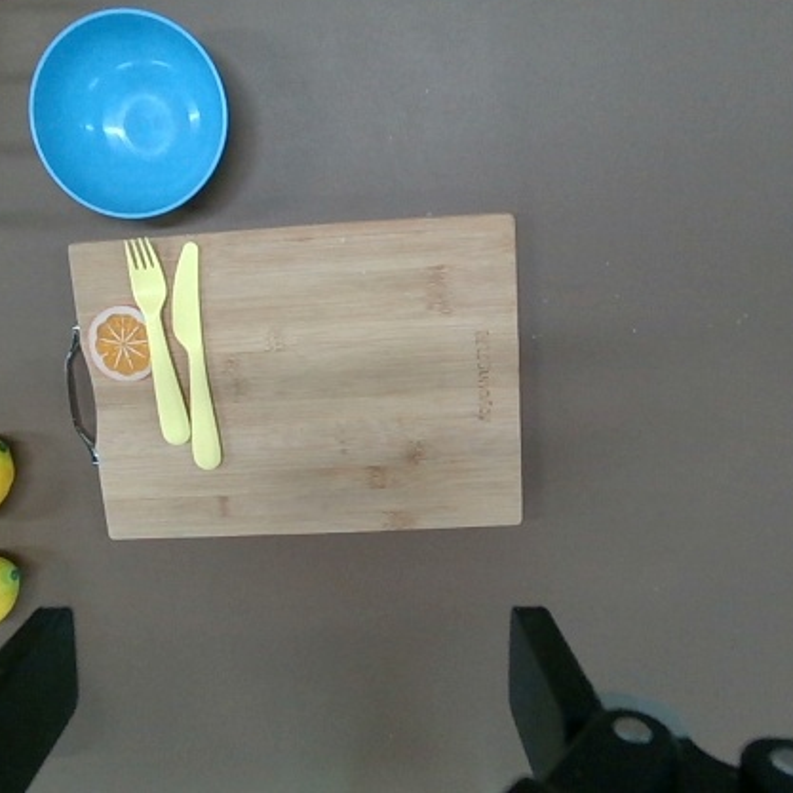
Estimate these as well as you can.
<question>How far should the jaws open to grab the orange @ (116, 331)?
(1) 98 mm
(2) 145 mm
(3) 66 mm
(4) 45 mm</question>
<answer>4</answer>
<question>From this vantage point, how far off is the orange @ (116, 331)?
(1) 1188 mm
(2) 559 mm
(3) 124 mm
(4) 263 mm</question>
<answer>2</answer>
